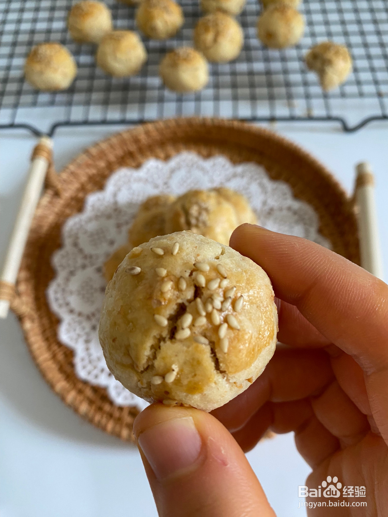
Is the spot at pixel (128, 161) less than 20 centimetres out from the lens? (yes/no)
no
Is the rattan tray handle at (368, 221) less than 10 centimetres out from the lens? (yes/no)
no
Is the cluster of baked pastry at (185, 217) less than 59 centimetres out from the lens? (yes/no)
yes
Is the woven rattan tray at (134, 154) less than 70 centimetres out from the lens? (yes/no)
yes
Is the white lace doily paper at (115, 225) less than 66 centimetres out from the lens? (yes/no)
yes
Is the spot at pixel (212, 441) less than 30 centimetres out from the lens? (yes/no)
yes
